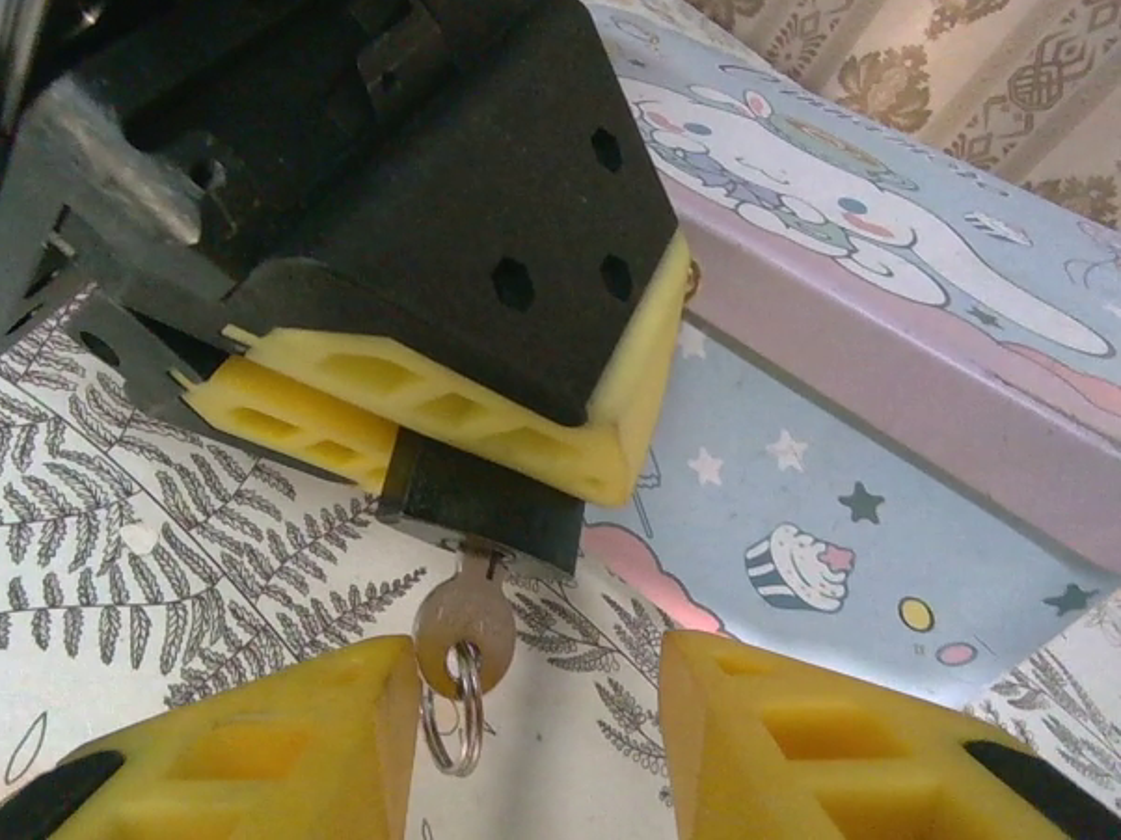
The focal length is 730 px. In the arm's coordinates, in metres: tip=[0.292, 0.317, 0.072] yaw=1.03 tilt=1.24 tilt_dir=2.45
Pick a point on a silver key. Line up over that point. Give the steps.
Silver key: pixel (466, 634)
Spot straight below the gripper: (511, 698)
Offset right in the image ≈ -0.007 m
Offset up in the image ≈ 0.006 m
Image right, in the arm's axes = (cos(yaw), sin(yaw)) = (cos(1.03), sin(1.03)) = (0.515, 0.857)
Image up, in the arm's axes = (-sin(yaw), cos(yaw)) = (-0.857, 0.515)
Move = offset right × image right + offset up × image up = -0.007 × (0.515, 0.857) + 0.006 × (-0.857, 0.515) = (-0.009, -0.003) m
Target = tip + move = (0.292, 0.317) + (-0.009, -0.003) = (0.283, 0.314) m
Distance to move = √((-0.009)² + (-0.003)²) = 0.009 m
Lined up before the move (within 0.02 m)? 0.009 < 0.02, so yes
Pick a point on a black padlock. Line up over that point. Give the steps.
Black padlock: pixel (483, 507)
Spot straight below the gripper: (511, 698)
Offset right in the image ≈ -0.010 m
Offset up in the image ≈ 0.019 m
Image right, in the arm's axes = (cos(yaw), sin(yaw)) = (cos(1.03), sin(1.03)) = (0.515, 0.857)
Image up, in the arm's axes = (-sin(yaw), cos(yaw)) = (-0.857, 0.515)
Move = offset right × image right + offset up × image up = -0.010 × (0.515, 0.857) + 0.019 × (-0.857, 0.515) = (-0.021, 0.001) m
Target = tip + move = (0.292, 0.317) + (-0.021, 0.001) = (0.271, 0.318) m
Distance to move = √((-0.021)² + 0.001²) = 0.021 m
Lined up before the move (within 0.02 m)? 0.021 ≥ 0.02, so no
